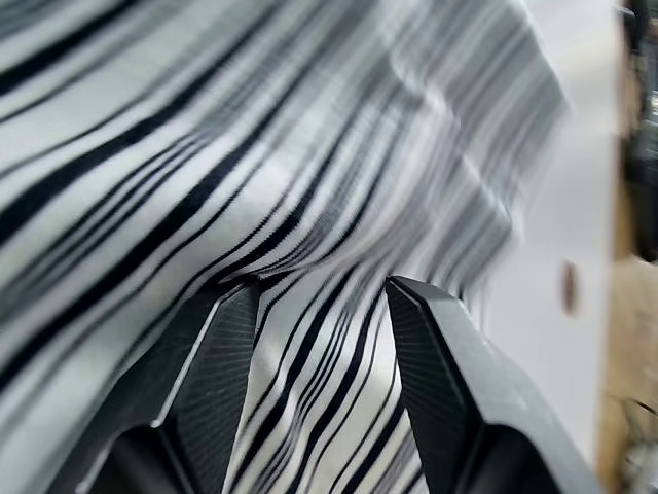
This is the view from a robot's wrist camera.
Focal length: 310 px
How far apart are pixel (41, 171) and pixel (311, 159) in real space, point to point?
~0.065 m
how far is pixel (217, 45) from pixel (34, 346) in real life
~0.087 m
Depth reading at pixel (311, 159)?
~0.097 m
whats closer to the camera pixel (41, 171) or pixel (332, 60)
pixel (41, 171)
